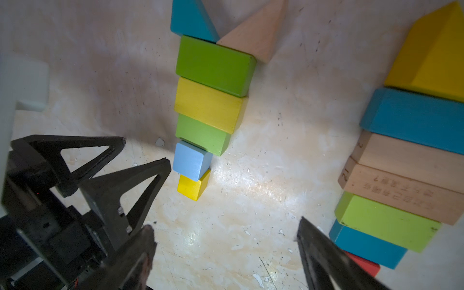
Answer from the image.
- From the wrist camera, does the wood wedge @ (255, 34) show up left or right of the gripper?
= right
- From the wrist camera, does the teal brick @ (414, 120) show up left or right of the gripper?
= right
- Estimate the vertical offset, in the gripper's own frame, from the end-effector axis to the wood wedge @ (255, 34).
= 0.098 m up
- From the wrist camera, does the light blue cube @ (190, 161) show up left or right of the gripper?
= left
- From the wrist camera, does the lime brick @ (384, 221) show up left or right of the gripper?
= right
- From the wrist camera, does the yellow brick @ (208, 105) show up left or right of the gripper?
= left
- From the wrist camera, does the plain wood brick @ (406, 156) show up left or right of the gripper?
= right
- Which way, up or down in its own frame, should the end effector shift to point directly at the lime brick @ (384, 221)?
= down
